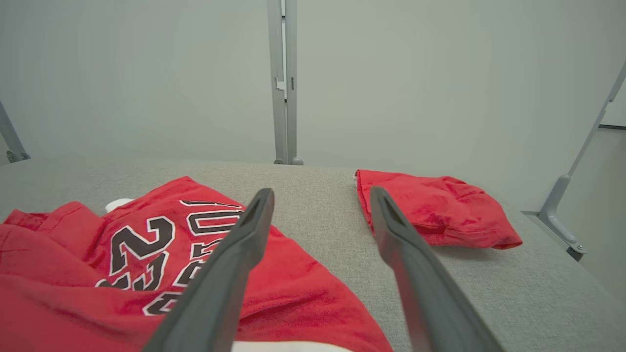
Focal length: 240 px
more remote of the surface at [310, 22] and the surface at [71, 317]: the surface at [310, 22]
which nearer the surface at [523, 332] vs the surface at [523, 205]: the surface at [523, 332]
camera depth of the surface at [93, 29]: 582 mm
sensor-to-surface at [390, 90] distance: 628 mm
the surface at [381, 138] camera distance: 687 mm
